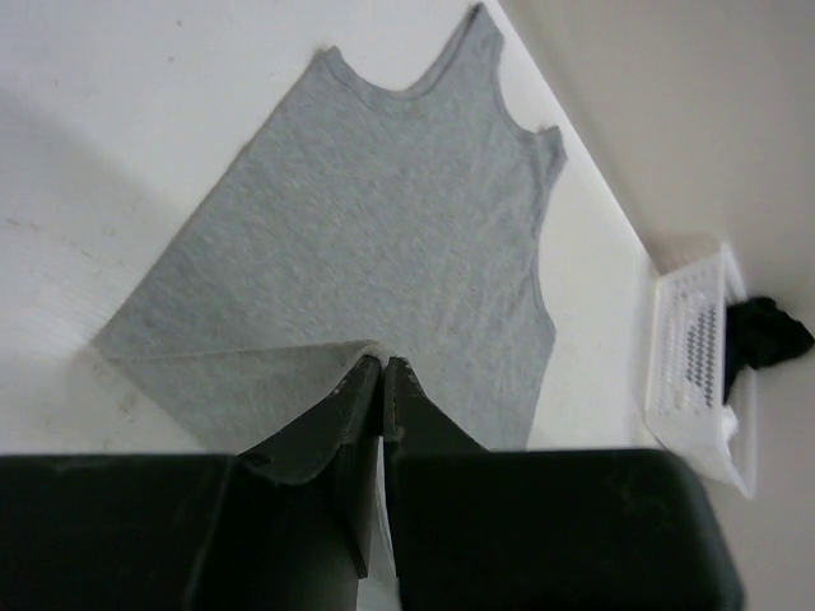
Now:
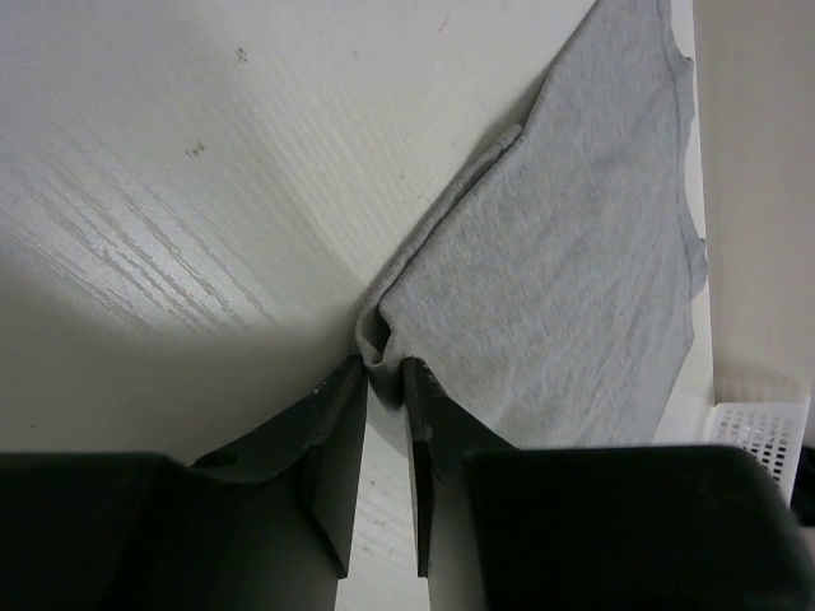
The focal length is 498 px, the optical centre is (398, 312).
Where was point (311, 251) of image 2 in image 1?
[230, 101]
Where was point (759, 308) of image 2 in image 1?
[652, 177]
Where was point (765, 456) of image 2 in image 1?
[704, 297]
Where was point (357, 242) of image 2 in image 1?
[253, 99]
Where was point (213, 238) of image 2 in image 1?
[182, 91]
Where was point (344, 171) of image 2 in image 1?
[238, 66]
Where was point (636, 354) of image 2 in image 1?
[518, 203]
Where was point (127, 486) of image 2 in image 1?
on the gripper
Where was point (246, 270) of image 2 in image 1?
[200, 106]
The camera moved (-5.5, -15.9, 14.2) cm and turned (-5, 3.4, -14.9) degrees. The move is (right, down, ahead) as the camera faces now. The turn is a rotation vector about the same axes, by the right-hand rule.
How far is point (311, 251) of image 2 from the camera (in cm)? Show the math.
Match in image 1: (230, 101)
Lens distortion: small
Without the rotation = (230, 101) rotated by (5, -3.4, 14.9) degrees = (258, 0)
Shift in y = 0 − 251 = -251 px
Pixels from centre = 0 − 312 = -312 px
Depth = (focal length × move down − pixels from centre × move ahead) / shift = (498 × (-15.9) − (-312) × 14.2) / (-251) = (-7918.2 − (-4430.4)) / (-251) = -3487.8 / (-251) = 13.9 cm
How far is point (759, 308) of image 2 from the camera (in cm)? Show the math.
Match in image 1: (652, 177)
Lens distortion: small
Without the rotation = (652, 177) rotated by (5, -3.4, 14.9) degrees = (652, 201)
Shift in x = 652 − 759 = -107 px
Pixels from centre = 652 − 398 = 254 px
Depth = (focal length × move right − pixels from centre × move ahead) / shift = (498 × (-5.5) − 254 × 14.2) / (-107) = (-2739 − 3606.8) / (-107) = -6345.8 / (-107) = 59.3 cm
